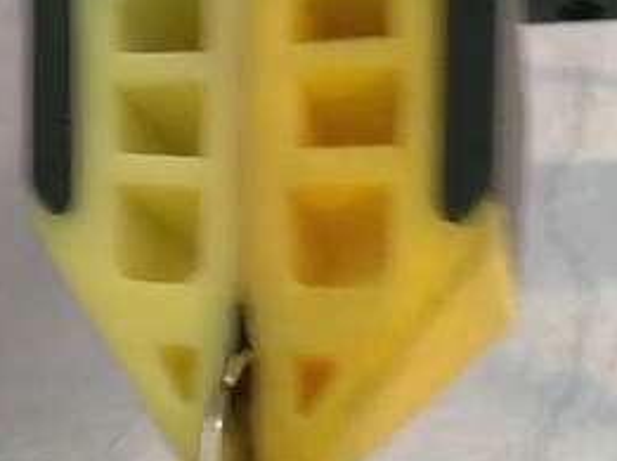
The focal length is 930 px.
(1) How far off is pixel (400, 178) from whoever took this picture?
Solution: 9.0 cm
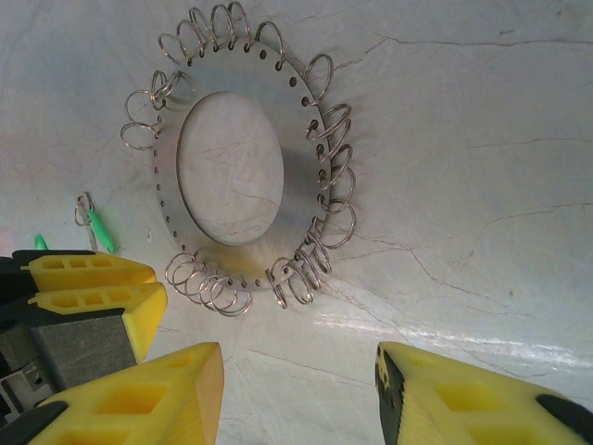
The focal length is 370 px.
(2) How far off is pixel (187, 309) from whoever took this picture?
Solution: 25.2 cm
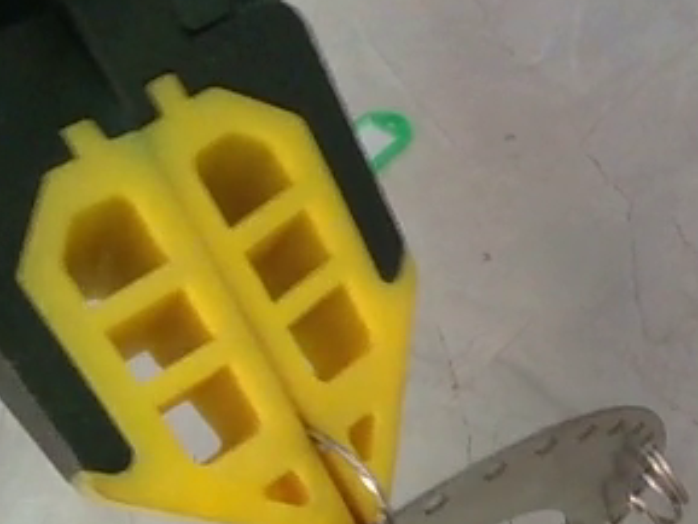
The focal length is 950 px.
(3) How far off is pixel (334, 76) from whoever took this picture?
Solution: 40.1 cm
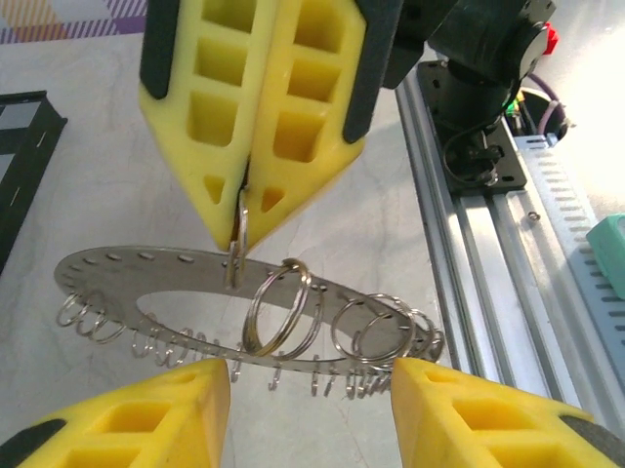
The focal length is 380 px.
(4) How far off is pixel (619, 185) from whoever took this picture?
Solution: 35.1 cm
